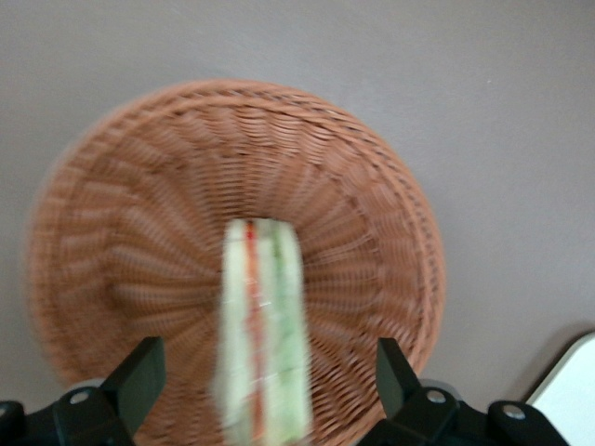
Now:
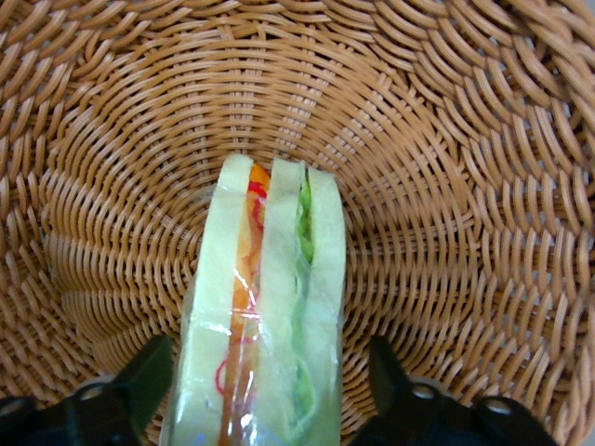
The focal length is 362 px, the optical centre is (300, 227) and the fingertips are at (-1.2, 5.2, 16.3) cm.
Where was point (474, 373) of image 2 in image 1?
[386, 320]
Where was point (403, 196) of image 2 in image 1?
[331, 229]
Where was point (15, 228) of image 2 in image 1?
[97, 287]
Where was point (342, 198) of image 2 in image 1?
[298, 234]
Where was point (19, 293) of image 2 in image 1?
[103, 329]
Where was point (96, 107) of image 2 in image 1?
[139, 205]
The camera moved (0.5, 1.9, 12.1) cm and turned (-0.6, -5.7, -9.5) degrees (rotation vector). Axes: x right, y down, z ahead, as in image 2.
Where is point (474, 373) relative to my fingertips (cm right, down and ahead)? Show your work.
Same point in image 1: (386, 320)
Lens distortion: small
With the camera's turn undone = (386, 320) rotated by (0.6, 5.7, 9.5) degrees = (408, 335)
Parallax in x = 408 − 474 = -66 px
Pixels from centre = 408 − 300 = 108 px
Depth = (focal length × move right − pixels from centre × move ahead) ÷ parallax = (362 × 0.5 − 108 × 12.1) ÷ (-66) = (181 − 1306.8) ÷ (-66) = -1125.8 ÷ (-66) = 17.1 cm
Right of the camera = (x − centre x) × depth ÷ focal length = (474 − 300) × 17.1 ÷ 362 = 8.2 cm
Down from the camera = (y − centre y) × depth ÷ focal length = (373 − 227) × 17.1 ÷ 362 = 6.9 cm
From the fingertips = (right, down, depth) − fingertips = (8.2, 6.9, 17.1) − (-1.2, 5.2, 16.3) = (9.4, 1.7, 0.8) cm
If I closed now, would that point be between the fingertips? no
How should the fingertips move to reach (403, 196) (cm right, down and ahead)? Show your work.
Same point in image 1: (331, 229)
Lens distortion: small
With the camera's turn undone = (331, 229) rotated by (0.6, 5.7, 9.5) degrees = (367, 233)
Parallax in y = 233 − 196 = 37 px
Pixels from centre = 233 − 227 = 6 px
Depth = (focal length × move down − pixels from centre × move ahead) ÷ parallax = (362 × 1.9 − 6 × 12.1) ÷ 37 = (687.8 − 72.6) ÷ 37 = 615.2 ÷ 37 = 16.6 cm
Right of the camera = (x − centre x) × depth ÷ focal length = (403 − 300) × 16.6 ÷ 362 = 4.7 cm
Down from the camera = (y − centre y) × depth ÷ focal length = (196 − 227) × 16.6 ÷ 362 = -1.4 cm
From the fingertips = (right, down, depth) − fingertips = (4.7, -1.4, 16.6) − (-1.2, 5.2, 16.3) = (5.9, -6.6, 0.3) cm
If I closed now, would that point be between the fingertips? no
